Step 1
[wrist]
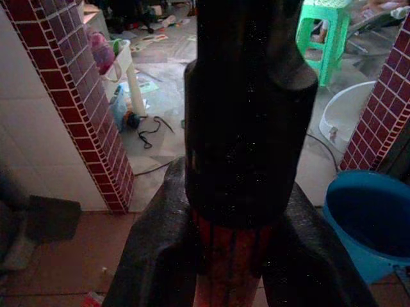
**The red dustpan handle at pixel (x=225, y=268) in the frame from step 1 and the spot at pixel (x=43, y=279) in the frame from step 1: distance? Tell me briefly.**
It comes to 92.8 centimeters.

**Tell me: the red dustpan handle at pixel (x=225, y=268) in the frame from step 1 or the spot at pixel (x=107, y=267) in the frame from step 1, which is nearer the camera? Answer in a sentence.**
The red dustpan handle at pixel (x=225, y=268) in the frame from step 1 is nearer the lens.

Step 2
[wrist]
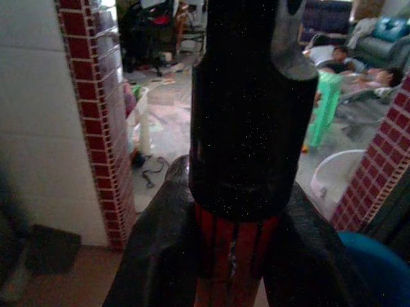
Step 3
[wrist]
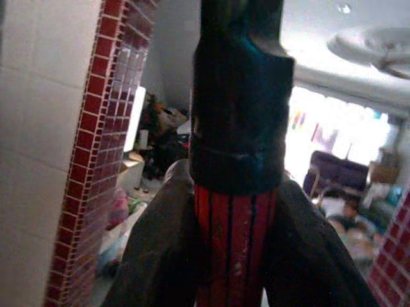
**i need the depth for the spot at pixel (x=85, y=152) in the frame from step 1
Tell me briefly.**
72.2 centimeters, roughly.

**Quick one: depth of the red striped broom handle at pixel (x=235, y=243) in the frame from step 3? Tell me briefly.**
It's 6.1 centimeters away.

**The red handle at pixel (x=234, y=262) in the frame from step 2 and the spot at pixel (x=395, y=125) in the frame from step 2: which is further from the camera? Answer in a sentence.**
I'd go with the spot at pixel (x=395, y=125) in the frame from step 2.

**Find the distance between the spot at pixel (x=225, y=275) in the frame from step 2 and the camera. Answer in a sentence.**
The camera is 6.9 centimeters from the spot at pixel (x=225, y=275) in the frame from step 2.

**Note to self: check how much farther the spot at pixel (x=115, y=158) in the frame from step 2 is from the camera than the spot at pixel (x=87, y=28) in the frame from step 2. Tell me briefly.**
Looks like 22.0 centimeters.

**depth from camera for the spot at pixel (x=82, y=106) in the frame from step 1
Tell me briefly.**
Close to 62.7 centimeters.

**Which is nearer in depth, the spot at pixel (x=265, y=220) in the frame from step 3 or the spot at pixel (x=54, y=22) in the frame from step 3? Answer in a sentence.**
The spot at pixel (x=265, y=220) in the frame from step 3 is closer.

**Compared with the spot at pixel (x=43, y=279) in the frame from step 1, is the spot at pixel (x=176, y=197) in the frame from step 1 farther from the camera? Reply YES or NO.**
NO

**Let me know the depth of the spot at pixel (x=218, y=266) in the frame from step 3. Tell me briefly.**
I'd say 6.5 centimeters.

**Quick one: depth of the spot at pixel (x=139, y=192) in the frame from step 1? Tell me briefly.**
Around 98.0 centimeters.

